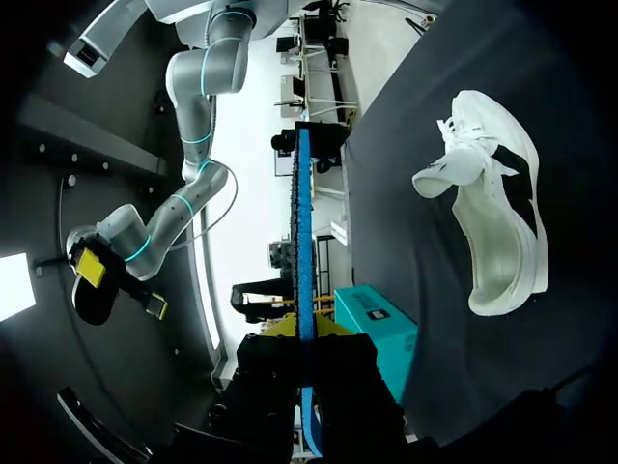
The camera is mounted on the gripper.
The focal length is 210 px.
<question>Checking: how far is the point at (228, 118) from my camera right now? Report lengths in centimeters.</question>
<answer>~303.8cm.</answer>
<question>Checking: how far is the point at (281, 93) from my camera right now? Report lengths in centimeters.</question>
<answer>~299.7cm.</answer>
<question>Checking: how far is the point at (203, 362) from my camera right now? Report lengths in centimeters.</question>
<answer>~297.6cm.</answer>
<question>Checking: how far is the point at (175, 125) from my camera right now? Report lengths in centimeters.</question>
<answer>~257.1cm.</answer>
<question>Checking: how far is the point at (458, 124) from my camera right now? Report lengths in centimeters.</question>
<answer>~17.9cm.</answer>
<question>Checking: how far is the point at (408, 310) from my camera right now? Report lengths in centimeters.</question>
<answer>~46.1cm.</answer>
